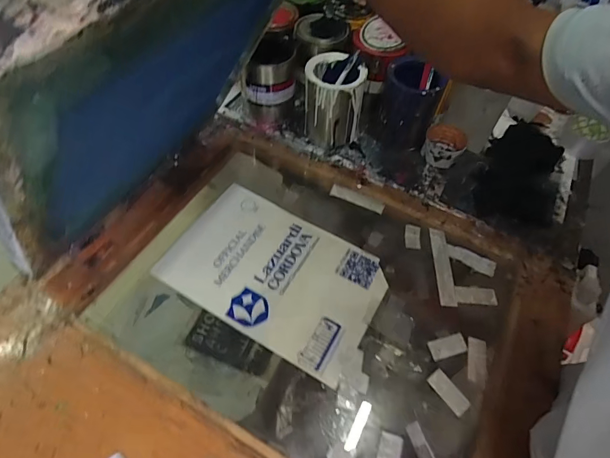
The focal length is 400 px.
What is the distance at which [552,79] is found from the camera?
31.0cm

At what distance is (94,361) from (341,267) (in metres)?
0.359

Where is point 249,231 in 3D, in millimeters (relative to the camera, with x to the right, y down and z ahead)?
(-89, 3, 650)

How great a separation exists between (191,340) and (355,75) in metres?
0.833

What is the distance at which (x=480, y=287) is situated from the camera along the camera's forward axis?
0.610m

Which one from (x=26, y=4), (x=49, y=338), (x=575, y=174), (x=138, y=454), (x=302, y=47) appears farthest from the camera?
(x=575, y=174)

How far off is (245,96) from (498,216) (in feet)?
1.731

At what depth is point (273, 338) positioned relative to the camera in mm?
562

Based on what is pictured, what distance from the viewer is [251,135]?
2.525 ft

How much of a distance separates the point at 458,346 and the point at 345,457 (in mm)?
210

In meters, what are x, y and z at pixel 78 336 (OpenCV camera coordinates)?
(-0.300, 0.141, 0.543)

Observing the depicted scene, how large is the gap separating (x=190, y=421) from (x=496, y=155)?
27.02 inches

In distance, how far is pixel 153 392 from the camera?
1.694 ft

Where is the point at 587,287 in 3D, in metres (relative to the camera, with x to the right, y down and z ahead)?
(0.461, 0.094, 0.642)

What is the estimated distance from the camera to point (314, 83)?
2.143 ft

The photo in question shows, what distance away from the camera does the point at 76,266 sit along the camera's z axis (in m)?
0.596

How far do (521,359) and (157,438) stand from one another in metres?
0.474

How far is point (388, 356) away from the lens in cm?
55.4

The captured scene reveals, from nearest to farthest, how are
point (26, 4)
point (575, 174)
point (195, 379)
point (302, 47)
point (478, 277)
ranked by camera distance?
1. point (26, 4)
2. point (478, 277)
3. point (302, 47)
4. point (575, 174)
5. point (195, 379)

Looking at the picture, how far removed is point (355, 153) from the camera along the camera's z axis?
75.2 cm

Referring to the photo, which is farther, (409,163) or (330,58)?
(409,163)

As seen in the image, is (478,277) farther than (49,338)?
Yes

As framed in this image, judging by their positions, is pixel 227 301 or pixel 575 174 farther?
pixel 575 174
